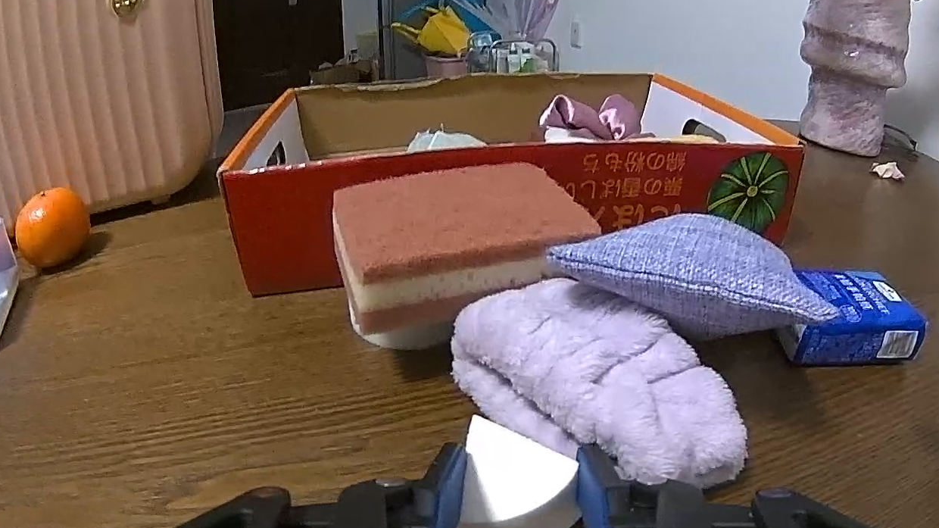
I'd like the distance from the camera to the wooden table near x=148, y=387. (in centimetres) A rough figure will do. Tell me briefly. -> The depth of the wooden table is 21 cm.
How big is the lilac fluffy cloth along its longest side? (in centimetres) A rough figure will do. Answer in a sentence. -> The longest measurement of the lilac fluffy cloth is around 10 cm.
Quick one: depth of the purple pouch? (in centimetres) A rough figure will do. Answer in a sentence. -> Seen from the camera, the purple pouch lies at a depth of 17 cm.
